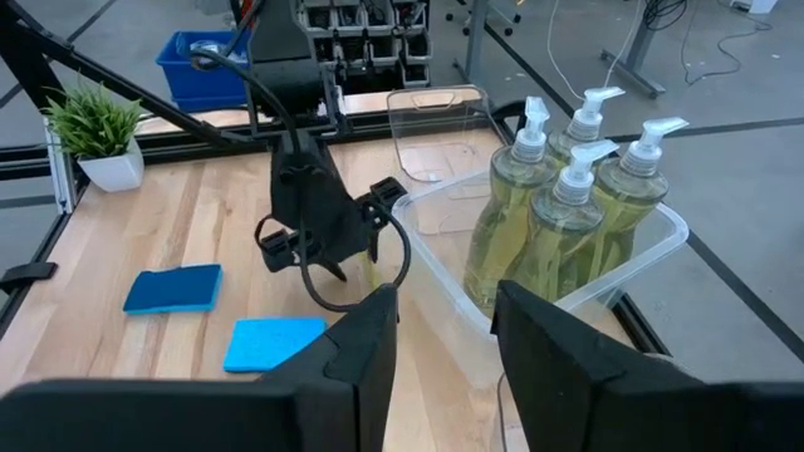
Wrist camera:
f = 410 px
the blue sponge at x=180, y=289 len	11.0 centimetres.
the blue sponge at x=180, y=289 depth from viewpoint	50.6 centimetres.
